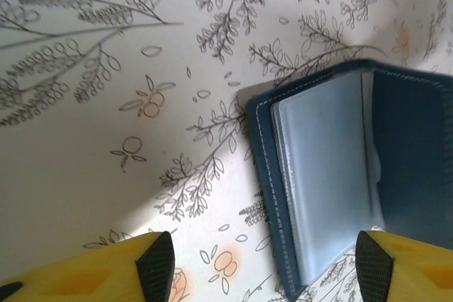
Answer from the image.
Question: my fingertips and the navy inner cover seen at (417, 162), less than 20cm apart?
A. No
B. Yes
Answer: B. Yes

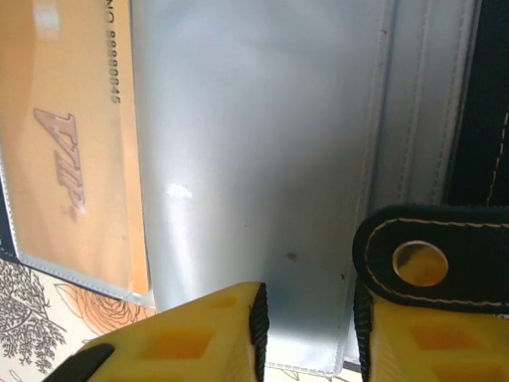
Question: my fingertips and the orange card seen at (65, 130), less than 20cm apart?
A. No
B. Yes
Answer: B. Yes

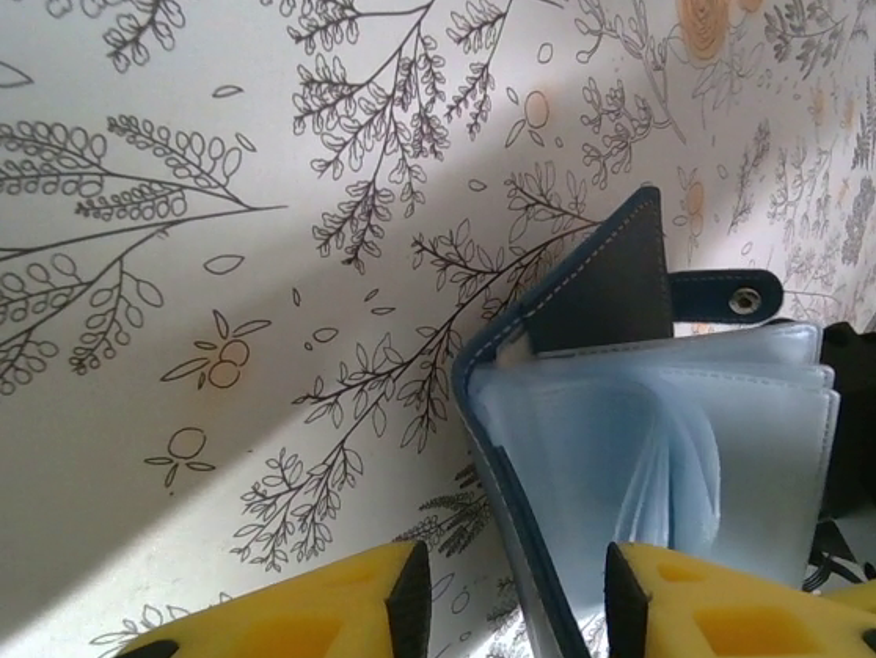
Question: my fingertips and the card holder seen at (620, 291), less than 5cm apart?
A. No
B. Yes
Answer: A. No

